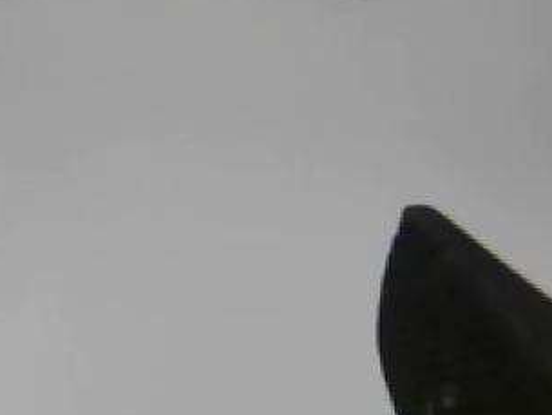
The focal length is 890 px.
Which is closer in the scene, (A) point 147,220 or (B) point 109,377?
(B) point 109,377

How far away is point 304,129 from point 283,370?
0.368 feet

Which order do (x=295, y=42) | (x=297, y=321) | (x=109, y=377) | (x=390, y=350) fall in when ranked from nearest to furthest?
(x=390, y=350), (x=109, y=377), (x=297, y=321), (x=295, y=42)

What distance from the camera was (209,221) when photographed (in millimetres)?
363

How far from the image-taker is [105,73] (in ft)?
1.279

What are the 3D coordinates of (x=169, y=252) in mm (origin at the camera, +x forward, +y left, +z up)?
(351, 42, -18)

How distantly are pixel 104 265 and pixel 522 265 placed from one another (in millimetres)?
172

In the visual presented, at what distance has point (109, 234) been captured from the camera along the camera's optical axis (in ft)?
1.145

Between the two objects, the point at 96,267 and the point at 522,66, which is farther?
the point at 522,66

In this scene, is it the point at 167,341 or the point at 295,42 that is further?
the point at 295,42

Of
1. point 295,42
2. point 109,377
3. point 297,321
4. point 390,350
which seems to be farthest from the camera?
point 295,42

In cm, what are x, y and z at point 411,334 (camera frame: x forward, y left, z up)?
(11.6, -1.7, -1.5)

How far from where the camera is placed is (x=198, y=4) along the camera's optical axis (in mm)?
424

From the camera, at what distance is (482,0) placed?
18.46 inches

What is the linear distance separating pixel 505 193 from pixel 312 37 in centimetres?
11.3

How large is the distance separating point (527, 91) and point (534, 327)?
364 millimetres

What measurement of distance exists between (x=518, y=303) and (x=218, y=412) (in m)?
0.237

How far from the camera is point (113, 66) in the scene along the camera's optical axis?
1.288 feet

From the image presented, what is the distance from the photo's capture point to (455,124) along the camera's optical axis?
0.419m

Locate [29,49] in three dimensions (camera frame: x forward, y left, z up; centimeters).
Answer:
(38.7, 11.1, 7.0)

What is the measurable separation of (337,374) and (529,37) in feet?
0.709

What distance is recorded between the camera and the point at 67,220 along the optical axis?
0.348 m

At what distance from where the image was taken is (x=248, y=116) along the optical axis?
39.5 centimetres
